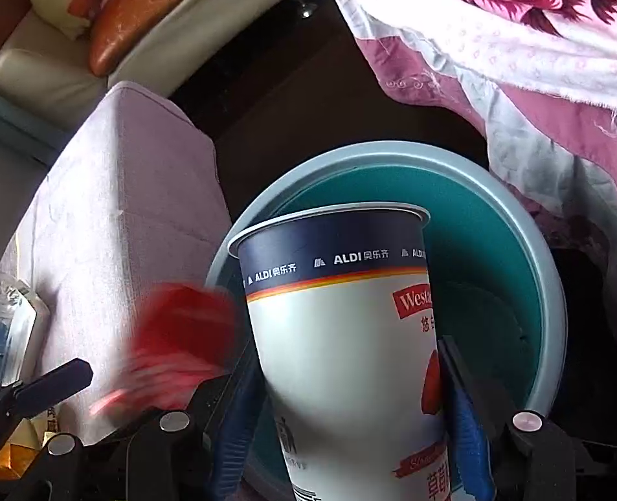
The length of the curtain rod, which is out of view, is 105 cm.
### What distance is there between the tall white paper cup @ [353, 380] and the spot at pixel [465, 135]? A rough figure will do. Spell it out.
Seventy-three centimetres

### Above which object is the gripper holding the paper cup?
Above the teal bin

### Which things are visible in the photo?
The photo shows a paper cup, a teal round container, a blurred red object, a cloth-covered surface, patterned pink and white fabric, and parts of a gripper.

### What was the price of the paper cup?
The price of the paper cup cannot be determined from the photo.

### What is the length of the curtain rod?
The curtain rod is 105 cm long.

